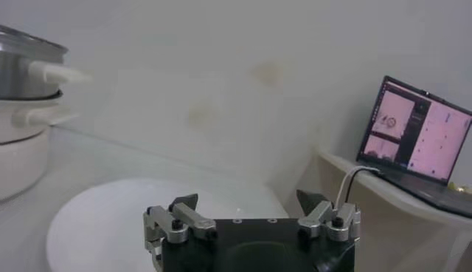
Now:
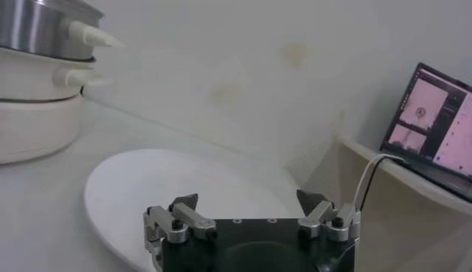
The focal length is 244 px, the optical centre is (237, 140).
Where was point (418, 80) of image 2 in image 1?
[386, 92]
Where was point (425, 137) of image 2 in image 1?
[397, 145]
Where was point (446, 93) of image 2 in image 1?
[413, 103]
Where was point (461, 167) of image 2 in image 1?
[433, 171]
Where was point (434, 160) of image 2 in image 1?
[408, 167]
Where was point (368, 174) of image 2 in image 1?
[345, 186]
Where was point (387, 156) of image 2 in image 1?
[363, 168]
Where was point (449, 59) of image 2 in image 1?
[412, 71]
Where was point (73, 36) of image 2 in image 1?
[33, 76]
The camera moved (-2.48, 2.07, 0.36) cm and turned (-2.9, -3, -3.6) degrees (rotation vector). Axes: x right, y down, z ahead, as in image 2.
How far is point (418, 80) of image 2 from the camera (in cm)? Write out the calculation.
In image 1: (386, 92)
Lens distortion: small
Without the rotation = (386, 92) rotated by (2.9, 3, 3.6) degrees = (409, 87)
Shift in x = 409 - 418 = -9 px, too small to triangulate
Depth by eye ≈ 66.7 cm
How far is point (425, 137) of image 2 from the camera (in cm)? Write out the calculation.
In image 1: (397, 145)
Lens distortion: small
Without the rotation = (397, 145) rotated by (2.9, 3, 3.6) degrees = (416, 143)
Shift in x = 416 - 425 = -9 px, too small to triangulate
Depth by eye ≈ 70.3 cm
